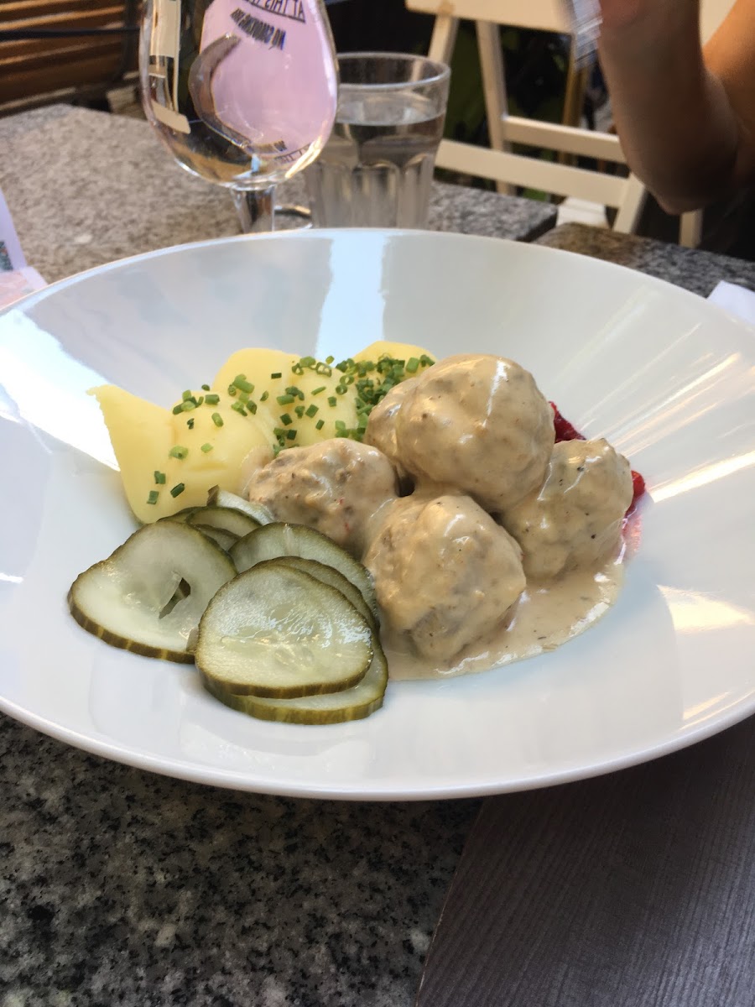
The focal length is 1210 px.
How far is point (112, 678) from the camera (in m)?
0.299
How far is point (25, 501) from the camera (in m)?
0.354
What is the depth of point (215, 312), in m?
0.452
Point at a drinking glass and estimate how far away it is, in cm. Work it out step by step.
Position in the image: (382, 143)
Opposite edges: (356, 226), (408, 54)
Apparent size = √((408 - 356)² + (226 - 54)²) = 180 px
Physical size ≈ 8.0 cm
Distance = focal length × physical size / apparent size = 1210 × 8.0 / 180 = 53.8 cm
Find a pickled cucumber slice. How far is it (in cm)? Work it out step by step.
Position in the image: (316, 704)
Opposite edges: (216, 698), (384, 691)
Apparent size = √((384 - 216)² + (698 - 691)²) = 168 px
Physical size ≈ 4.2 cm
Distance = focal length × physical size / apparent size = 1210 × 4.2 / 168 = 30.2 cm
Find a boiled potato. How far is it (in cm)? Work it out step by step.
Position in the image: (178, 449)
Opposite edges: (111, 443), (271, 457)
Apparent size = √((271 - 111)² + (457 - 443)²) = 161 px
Physical size ≈ 5.1 cm
Distance = focal length × physical size / apparent size = 1210 × 5.1 / 161 = 38.3 cm
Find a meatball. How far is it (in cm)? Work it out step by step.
Position in the image: (443, 572)
Opposite edges: (419, 498), (465, 644)
Apparent size = √((465 - 419)² + (644 - 498)²) = 153 px
Physical size ≈ 4.2 cm
Distance = focal length × physical size / apparent size = 1210 × 4.2 / 153 = 33.2 cm
